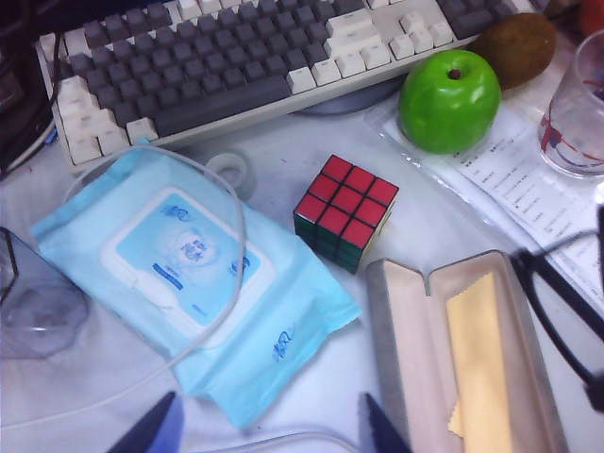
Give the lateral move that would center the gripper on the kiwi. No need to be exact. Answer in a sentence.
For the fingers to line up with the kiwi, the hand should shift 17 cm right.
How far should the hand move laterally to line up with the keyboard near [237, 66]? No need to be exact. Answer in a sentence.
Laterally, the keyboard lies away from the gripper tips by 6 cm left.
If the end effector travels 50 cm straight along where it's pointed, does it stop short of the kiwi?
nope
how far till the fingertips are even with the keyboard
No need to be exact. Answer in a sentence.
The forward offset of the keyboard from the gripper's fingertips along the tool axis is 33 cm.
